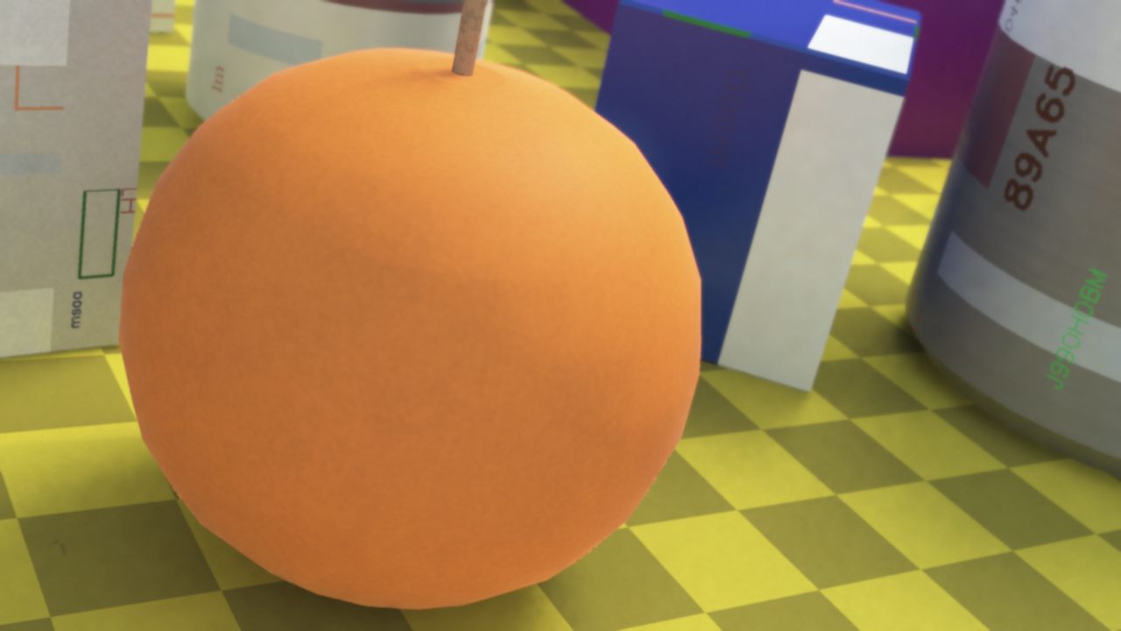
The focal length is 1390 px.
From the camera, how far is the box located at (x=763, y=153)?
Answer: About 23.4 centimeters
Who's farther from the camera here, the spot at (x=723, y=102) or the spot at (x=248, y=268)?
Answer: The spot at (x=723, y=102)
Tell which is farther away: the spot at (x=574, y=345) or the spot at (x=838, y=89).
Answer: The spot at (x=838, y=89)
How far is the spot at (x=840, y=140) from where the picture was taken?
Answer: About 23.0 centimeters
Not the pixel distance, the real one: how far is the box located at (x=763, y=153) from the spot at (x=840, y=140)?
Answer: About 1.3 centimeters
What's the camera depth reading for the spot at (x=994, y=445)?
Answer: About 24.5 centimeters
